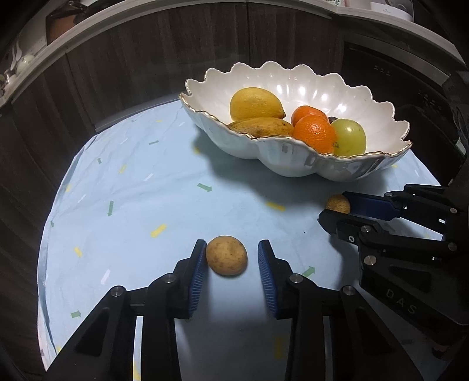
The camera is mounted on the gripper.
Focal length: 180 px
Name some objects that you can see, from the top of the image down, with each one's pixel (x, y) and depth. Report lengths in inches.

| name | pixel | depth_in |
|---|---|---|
| white scalloped bowl | [206, 103] | 8.0 |
| yellow lemon | [247, 103] | 6.6 |
| orange tangerine | [301, 111] | 6.7 |
| brown potato | [258, 127] | 5.5 |
| orange tangerine | [317, 132] | 5.1 |
| green apple | [351, 141] | 5.5 |
| brown potato | [226, 255] | 4.1 |

